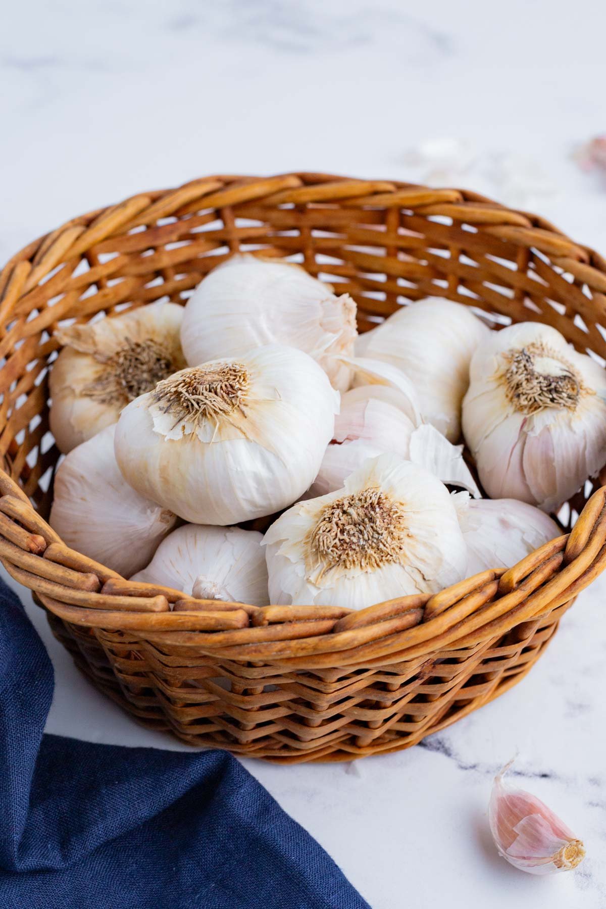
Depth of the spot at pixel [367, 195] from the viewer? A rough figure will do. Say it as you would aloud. Forty-six centimetres.
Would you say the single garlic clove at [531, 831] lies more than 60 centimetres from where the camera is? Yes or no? No.
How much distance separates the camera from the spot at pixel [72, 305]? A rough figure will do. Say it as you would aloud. Forty-five centimetres.
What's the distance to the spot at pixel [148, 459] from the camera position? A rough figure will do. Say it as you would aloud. Thirty-seven centimetres.
